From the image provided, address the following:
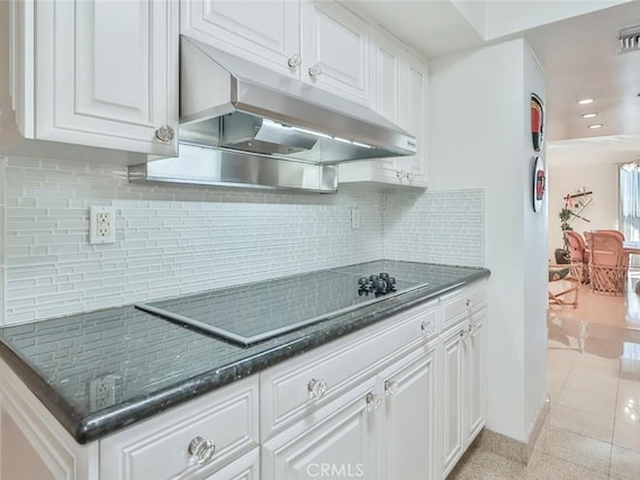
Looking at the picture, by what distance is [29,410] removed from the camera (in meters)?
0.88

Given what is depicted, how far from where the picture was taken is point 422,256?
2.44 meters

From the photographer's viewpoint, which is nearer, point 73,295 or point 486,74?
point 73,295

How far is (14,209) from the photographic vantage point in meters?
1.15

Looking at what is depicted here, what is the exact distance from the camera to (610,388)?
9.09 ft

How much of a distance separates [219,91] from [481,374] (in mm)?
1891

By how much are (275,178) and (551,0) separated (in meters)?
1.55

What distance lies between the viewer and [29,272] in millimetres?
1176

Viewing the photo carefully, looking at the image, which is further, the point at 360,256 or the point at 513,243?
the point at 360,256

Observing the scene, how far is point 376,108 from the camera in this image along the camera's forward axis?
1898 millimetres

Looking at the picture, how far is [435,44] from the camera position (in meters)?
2.12

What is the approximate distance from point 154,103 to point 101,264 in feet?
1.87

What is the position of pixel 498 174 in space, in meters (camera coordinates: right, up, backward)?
(0.96, 0.35, -2.09)

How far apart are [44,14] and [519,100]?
2004mm

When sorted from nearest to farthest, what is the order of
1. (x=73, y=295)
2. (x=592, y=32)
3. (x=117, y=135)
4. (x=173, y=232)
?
(x=117, y=135), (x=73, y=295), (x=173, y=232), (x=592, y=32)

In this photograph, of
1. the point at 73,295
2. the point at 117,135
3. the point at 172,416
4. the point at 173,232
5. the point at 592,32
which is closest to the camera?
the point at 172,416

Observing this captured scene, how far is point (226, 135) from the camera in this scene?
146 centimetres

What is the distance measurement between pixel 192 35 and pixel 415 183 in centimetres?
144

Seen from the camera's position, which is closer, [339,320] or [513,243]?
[339,320]

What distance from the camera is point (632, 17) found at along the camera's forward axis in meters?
1.80

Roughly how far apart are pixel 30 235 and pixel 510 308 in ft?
6.87

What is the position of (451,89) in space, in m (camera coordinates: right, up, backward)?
(0.76, 0.87, -2.26)

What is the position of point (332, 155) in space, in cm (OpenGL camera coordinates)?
(6, 40, -187)
